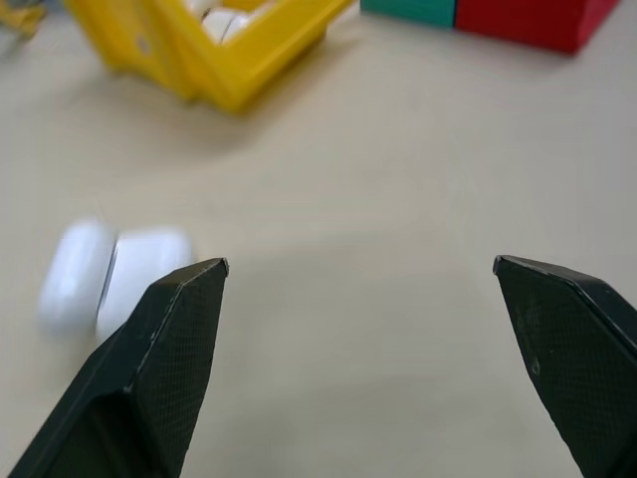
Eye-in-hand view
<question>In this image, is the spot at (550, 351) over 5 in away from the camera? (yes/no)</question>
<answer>no</answer>
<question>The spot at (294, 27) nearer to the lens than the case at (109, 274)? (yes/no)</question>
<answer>no</answer>
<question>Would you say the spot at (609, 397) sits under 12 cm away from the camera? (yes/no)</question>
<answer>yes</answer>
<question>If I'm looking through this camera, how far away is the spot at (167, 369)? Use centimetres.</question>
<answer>6.5</answer>
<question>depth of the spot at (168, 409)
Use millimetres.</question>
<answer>65</answer>
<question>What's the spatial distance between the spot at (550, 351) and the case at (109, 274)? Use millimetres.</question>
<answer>143</answer>
